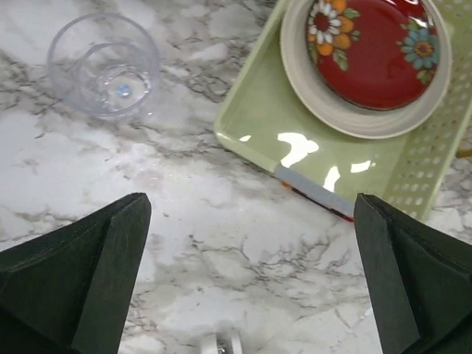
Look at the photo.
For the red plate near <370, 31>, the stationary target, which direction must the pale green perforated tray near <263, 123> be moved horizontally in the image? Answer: right
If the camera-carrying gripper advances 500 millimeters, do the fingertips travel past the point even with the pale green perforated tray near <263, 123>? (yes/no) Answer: yes
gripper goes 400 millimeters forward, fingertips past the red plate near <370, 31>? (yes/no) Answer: yes
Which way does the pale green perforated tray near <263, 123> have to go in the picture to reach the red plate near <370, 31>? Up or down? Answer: up
